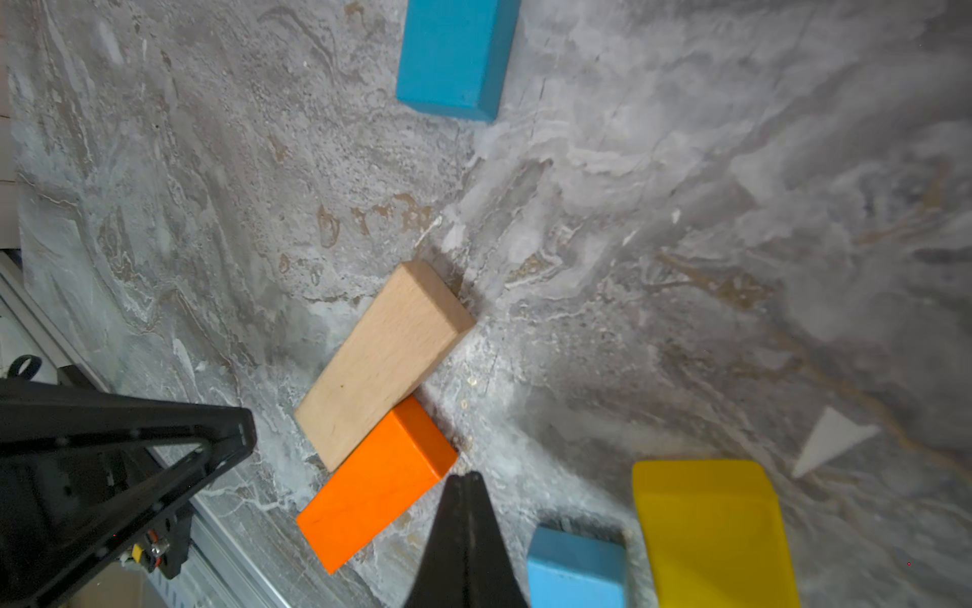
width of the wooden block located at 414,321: 31 mm
